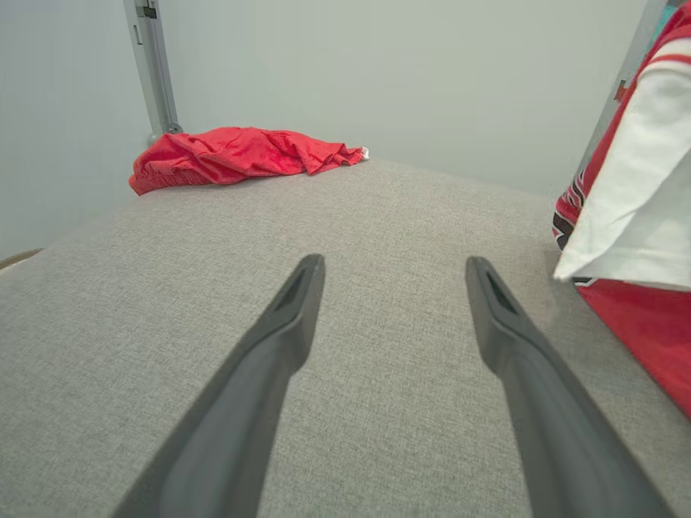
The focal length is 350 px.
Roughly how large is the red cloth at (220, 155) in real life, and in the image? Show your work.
Physical span ≈ 23.7 cm
Opposite edges: (134, 166), (333, 143)
Span in pixels = √((333 - 134)² + (166 - 143)²) = 200 px
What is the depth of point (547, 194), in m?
0.763
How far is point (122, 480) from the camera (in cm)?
16.8
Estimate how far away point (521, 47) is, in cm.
63.8
